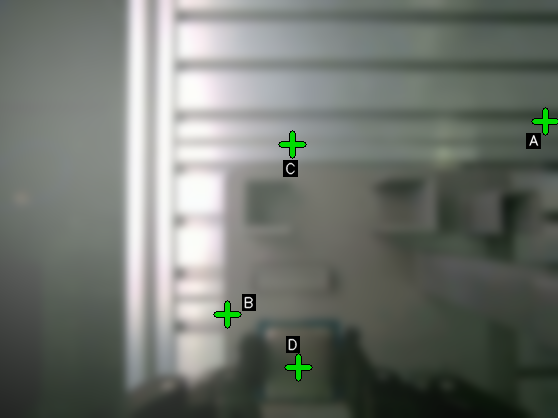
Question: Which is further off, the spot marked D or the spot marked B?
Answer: The spot marked B

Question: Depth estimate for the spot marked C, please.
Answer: 26.7 cm

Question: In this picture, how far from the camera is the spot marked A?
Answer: 27.0 cm

